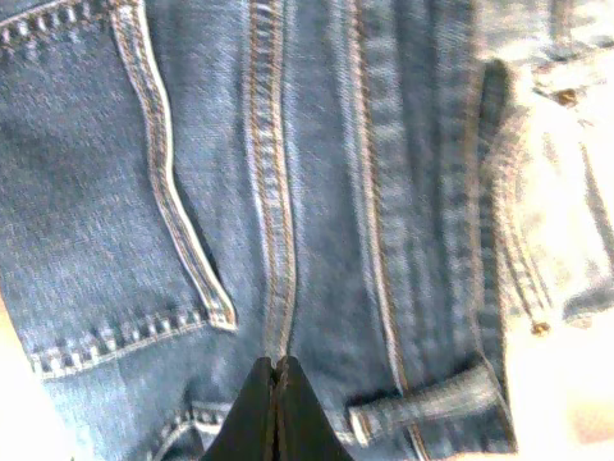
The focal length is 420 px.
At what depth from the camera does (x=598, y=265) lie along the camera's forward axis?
211 millimetres

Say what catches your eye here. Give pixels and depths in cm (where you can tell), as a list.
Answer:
- dark jeans (127, 192)
- light jeans (600, 218): 20.7 cm

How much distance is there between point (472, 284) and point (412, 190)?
0.05 meters

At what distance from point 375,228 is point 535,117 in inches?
3.59

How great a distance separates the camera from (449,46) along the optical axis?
0.606 feet

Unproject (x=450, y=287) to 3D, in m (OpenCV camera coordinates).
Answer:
(0.067, 0.027, 0.197)

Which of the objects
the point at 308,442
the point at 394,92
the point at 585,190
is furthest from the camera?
the point at 585,190

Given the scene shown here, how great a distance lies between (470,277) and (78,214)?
183 millimetres

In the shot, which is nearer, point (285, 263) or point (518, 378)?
point (285, 263)

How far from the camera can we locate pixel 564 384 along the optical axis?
0.22 metres

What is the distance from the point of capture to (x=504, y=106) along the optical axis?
0.20m

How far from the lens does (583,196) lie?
205 mm

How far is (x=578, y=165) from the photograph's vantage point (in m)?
0.20

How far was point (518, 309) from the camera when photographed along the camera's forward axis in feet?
0.68

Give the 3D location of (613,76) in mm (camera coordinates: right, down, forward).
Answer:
(138, -70, 194)

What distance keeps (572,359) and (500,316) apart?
0.05m

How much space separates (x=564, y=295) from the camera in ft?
0.69
